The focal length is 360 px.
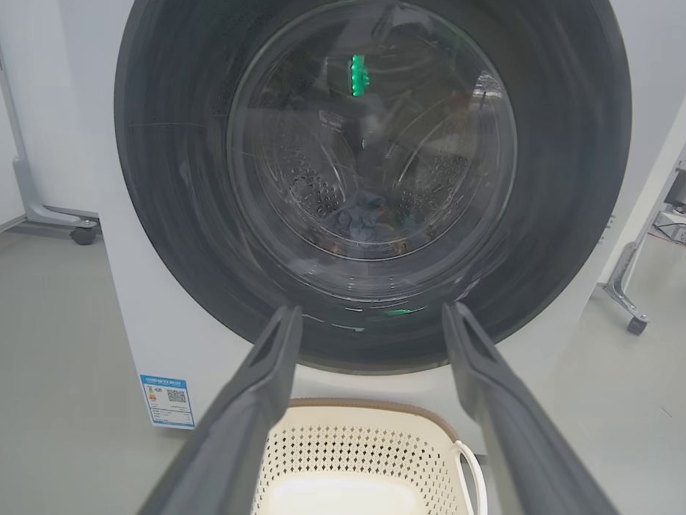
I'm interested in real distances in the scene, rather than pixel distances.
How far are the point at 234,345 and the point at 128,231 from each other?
16.7 centimetres

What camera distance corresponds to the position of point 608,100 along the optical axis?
234 millimetres

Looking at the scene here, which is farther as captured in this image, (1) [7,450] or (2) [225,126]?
(1) [7,450]

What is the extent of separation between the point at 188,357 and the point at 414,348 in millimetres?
271

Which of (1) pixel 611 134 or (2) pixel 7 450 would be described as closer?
(1) pixel 611 134

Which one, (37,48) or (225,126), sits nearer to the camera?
(225,126)

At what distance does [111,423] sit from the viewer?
508mm

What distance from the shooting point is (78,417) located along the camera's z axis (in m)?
0.509

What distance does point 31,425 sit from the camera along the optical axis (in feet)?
1.621

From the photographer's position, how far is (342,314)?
0.361 meters

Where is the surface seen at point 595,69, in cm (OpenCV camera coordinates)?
(17.2, -12.8, 22.9)

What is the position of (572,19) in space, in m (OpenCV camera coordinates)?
(0.150, -0.156, 0.218)

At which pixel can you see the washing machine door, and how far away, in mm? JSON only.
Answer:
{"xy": [173, 175], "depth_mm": 315}

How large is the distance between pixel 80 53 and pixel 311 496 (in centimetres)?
53.4

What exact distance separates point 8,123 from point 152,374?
72.6 cm

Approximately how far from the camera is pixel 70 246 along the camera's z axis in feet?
2.742

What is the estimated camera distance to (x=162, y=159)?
0.306 meters

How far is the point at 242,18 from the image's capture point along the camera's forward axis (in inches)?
10.31
